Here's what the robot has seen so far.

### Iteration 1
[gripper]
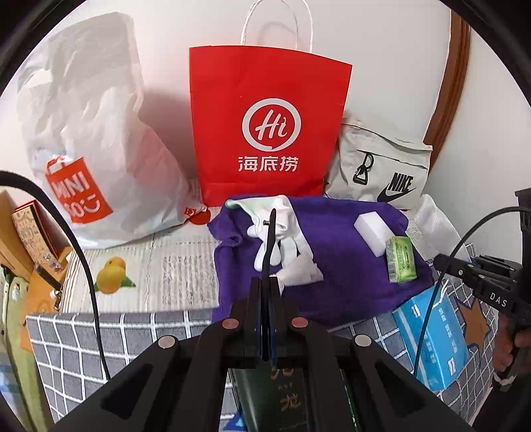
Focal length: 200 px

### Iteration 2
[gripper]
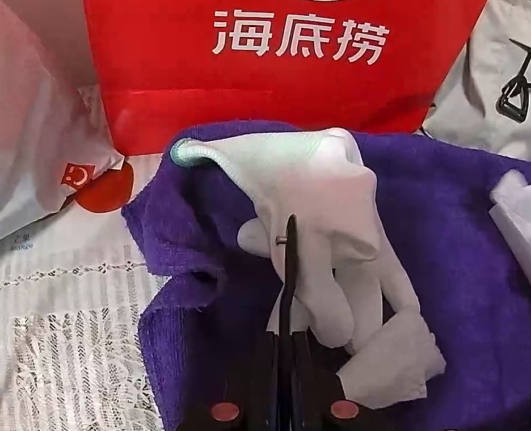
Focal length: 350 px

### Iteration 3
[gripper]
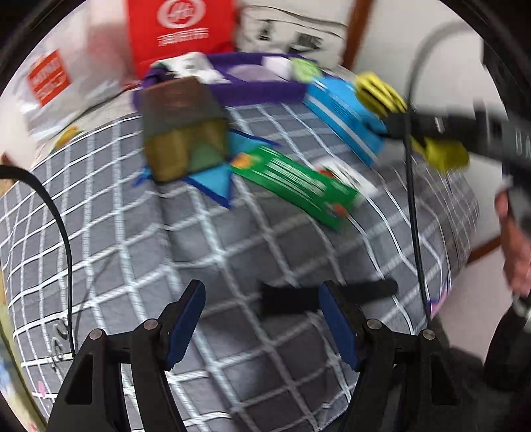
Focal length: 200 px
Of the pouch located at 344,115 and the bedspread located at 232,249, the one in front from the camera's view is the bedspread.
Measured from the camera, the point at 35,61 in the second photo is 5.7 in away.
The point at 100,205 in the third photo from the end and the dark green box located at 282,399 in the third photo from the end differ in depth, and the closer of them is the dark green box located at 282,399 in the third photo from the end.
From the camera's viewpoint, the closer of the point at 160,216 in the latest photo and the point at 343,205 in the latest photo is the point at 160,216 in the latest photo.
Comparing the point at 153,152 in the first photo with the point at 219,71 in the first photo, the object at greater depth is the point at 153,152 in the first photo.
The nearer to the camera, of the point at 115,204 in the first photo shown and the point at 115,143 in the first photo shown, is the point at 115,143 in the first photo shown.
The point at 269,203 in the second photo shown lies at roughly 6.1 in from the camera.
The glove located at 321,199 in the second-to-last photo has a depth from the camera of 6.1 in.
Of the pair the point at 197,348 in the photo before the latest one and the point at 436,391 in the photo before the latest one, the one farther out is the point at 436,391 in the photo before the latest one.
